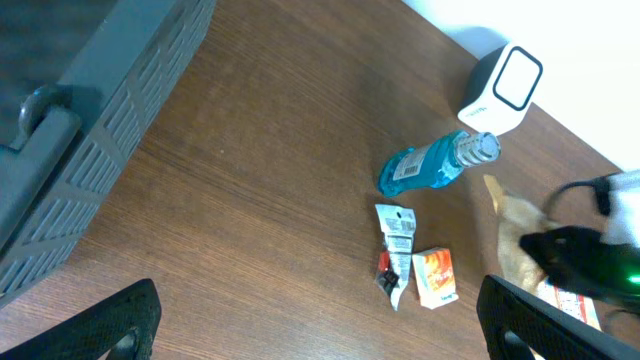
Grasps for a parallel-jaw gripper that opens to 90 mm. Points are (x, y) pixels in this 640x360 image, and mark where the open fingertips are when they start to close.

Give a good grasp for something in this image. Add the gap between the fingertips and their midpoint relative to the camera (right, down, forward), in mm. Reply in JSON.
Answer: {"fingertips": [[441, 130], [486, 174]], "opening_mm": 73, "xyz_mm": [154, -29, 346]}

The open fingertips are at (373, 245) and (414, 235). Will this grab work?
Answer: Yes

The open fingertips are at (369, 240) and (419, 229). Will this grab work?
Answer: Yes

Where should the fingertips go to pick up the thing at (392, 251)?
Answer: [[373, 247], [415, 235]]

